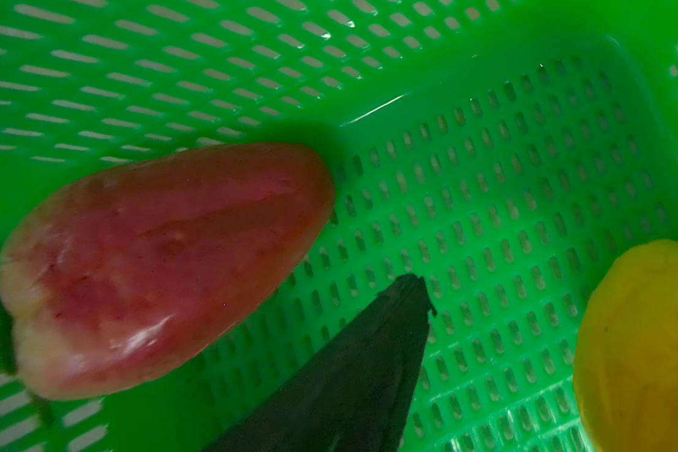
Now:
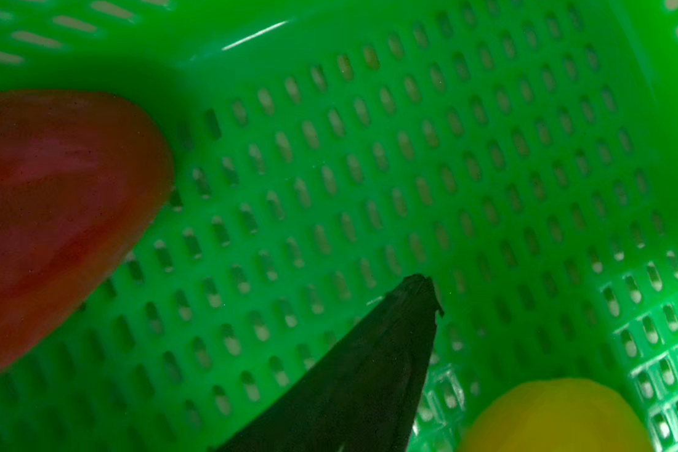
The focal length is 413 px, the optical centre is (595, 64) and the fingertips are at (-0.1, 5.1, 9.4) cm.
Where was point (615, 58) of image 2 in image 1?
[636, 111]
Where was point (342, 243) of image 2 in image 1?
[438, 255]
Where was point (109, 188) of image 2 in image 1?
[302, 204]
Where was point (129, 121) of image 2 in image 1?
[314, 162]
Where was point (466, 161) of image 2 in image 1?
[526, 193]
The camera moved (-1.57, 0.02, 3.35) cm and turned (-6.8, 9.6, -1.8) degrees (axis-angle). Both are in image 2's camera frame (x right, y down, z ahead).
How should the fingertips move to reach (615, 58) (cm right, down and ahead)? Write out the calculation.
Same point in image 1: (636, 111)
Lens distortion: small
Without the rotation = (636, 111) rotated by (6.8, -9.6, 1.8) degrees = (566, 62)
Disparity in x = 566 - 615 = -49 px
Pixels from centre = 566 - 595 = -29 px
Depth = (focal length × move right - pixels from centre × move ahead) / disparity = (413 × (-1.57) - (-29) × 3.35) / (-49) = (-648.41 - (-97.15)) / (-49) = -551.26 / (-49) = 11.3 cm
Right of the camera = (x - centre x) × depth / focal length = (615 - 595) × 11.3 / 413 = 0.5 cm
Down from the camera = (y - centre y) × depth / focal length = (58 - 64) × 11.3 / 413 = -0.2 cm
From the fingertips = (right, down, depth) - fingertips = (0.5, -0.2, 11.3) - (-0.1, 5.1, 9.4) = (0.6, -5.3, 1.9) cm
Would the fingertips close on that exact spot? no
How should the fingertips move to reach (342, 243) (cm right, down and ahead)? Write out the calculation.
Same point in image 1: (438, 255)
Lens distortion: small, but non-square pixels can throw off triangulation
Depth by eye ≈ 10.4 cm
Right of the camera ≈ -6.4 cm
Down from the camera ≈ 4.2 cm
From the fingertips = (right, down, depth) - fingertips = (-6.4, 4.2, 10.4) - (-0.1, 5.1, 9.4) = (-6.3, -0.9, 1.0) cm
Would the fingertips close on that exact spot? no
